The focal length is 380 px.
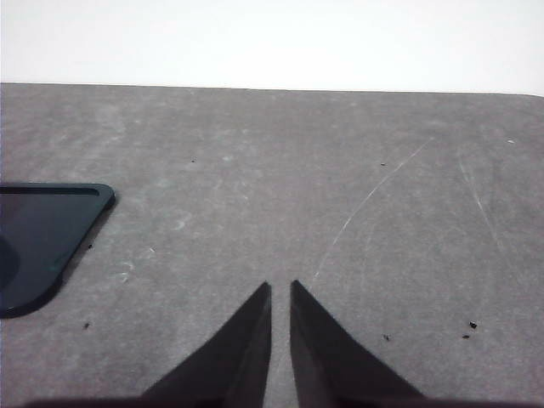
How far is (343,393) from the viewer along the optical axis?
67mm

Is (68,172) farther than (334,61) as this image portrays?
No

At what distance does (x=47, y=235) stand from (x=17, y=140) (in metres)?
0.233

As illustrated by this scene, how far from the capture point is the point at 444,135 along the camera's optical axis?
53.6 cm

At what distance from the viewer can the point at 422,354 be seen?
0.242 m

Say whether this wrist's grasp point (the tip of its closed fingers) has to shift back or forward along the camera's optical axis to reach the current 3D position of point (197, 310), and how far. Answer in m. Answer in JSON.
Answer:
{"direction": "forward", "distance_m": 0.143}

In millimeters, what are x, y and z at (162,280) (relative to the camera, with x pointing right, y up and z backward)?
(-87, -58, -289)

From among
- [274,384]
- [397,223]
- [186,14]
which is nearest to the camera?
[274,384]

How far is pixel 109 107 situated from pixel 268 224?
38.1 cm

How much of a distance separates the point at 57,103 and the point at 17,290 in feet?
1.389

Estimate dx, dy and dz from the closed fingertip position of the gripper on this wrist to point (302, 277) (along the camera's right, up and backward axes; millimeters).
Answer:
(17, -28, -172)

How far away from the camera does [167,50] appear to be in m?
0.657

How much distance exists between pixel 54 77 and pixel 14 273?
0.522 m

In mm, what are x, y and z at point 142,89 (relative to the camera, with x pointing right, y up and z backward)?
(-236, 196, -665)

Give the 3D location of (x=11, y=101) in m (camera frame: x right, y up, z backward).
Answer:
(-0.417, 0.158, -0.599)

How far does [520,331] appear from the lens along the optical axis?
0.258 meters

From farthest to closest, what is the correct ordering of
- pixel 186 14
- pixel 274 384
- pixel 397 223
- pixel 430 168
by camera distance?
pixel 186 14, pixel 430 168, pixel 397 223, pixel 274 384

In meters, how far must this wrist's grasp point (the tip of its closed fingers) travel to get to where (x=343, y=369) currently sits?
0.051

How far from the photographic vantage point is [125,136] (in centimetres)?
50.1

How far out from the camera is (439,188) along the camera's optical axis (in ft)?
1.358

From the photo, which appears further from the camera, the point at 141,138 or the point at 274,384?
the point at 141,138

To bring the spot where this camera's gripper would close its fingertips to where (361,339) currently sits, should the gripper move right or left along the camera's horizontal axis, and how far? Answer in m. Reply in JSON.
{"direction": "right", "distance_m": 0.053}

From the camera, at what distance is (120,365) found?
230 mm

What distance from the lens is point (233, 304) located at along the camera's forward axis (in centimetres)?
27.1

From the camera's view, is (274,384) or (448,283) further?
(448,283)

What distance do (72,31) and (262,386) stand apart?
0.721m

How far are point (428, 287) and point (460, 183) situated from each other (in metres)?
0.182
